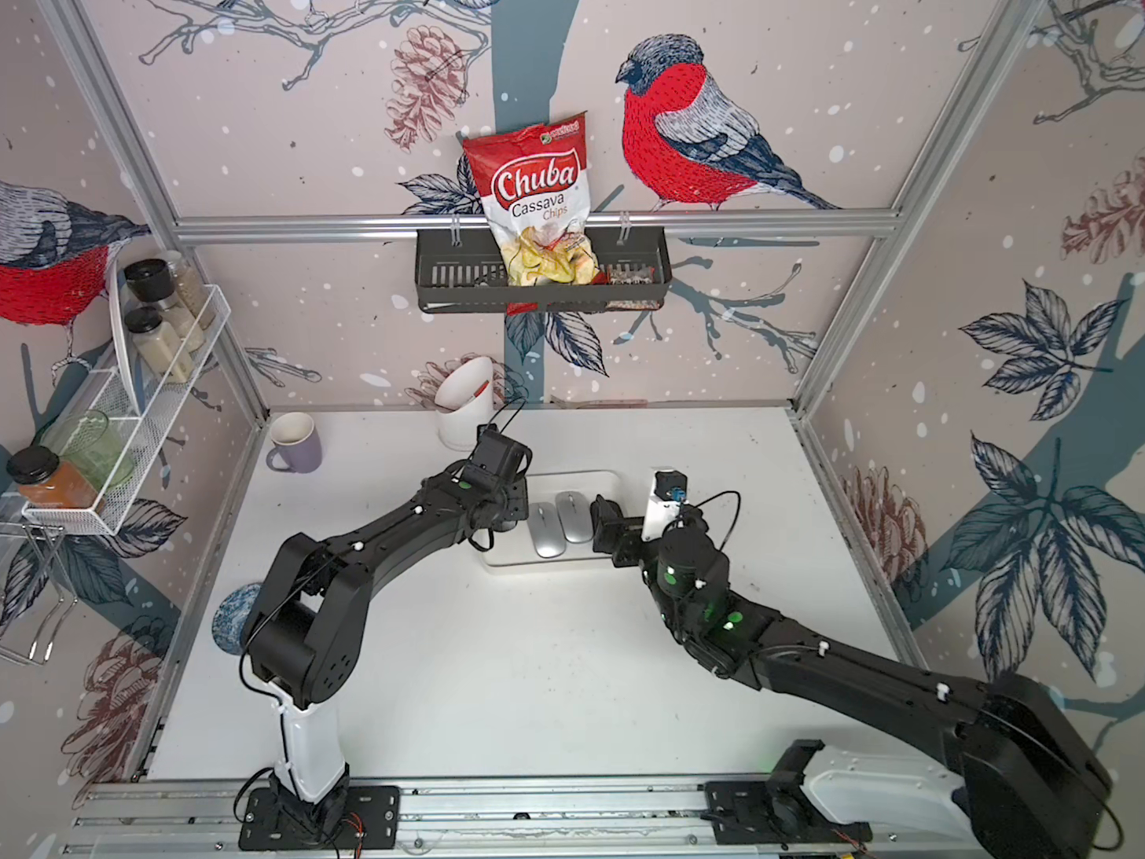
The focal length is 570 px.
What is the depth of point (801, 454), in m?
1.155
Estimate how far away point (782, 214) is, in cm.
95.6
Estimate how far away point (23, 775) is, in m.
0.721
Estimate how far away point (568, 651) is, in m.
0.895
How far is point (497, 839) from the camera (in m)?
0.732
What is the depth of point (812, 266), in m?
1.050
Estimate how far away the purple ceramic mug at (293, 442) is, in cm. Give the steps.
True size: about 11.5 cm
Opposite edges: (293, 412), (293, 472)
Apparent size = 472 - 412 = 60 px
Depth = focal length * true size / apparent size = 570 * 11.5 / 60 = 109.2 cm
